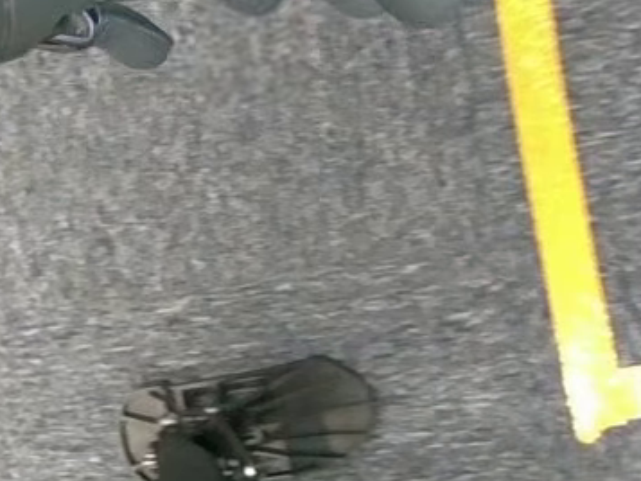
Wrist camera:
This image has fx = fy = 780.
Input: Guess how far the point at x=9, y=142 is from the lens. Answer in centimeters. Answer in a sentence.
Output: From the viewpoint of this photo, the point at x=9, y=142 is 50.4 centimeters away.
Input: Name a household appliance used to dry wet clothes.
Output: A tumble dryer
Input: what depth is the point at x=614, y=142 at
Answer in centimeters. Answer in a sentence.
Output: By my estimate, the point at x=614, y=142 is 46.7 centimeters from the camera.
Input: Depth reading at the carpet at x=261, y=212 in centimeters? Answer in a sentence.
Output: Along the camera's viewing axis, the carpet at x=261, y=212 is 49.7 centimeters out.
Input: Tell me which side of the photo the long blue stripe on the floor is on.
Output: The long stripe is yellow, not blue; it's on the right.
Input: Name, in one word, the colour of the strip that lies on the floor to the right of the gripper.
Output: Yellow
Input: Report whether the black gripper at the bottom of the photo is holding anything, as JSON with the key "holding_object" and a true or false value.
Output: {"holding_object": false}
Input: Guess how far the point at x=401, y=94 is from the lens. Answer in centimeters. Tell me briefly.
Output: The point at x=401, y=94 sits 47.3 centimeters from the camera.
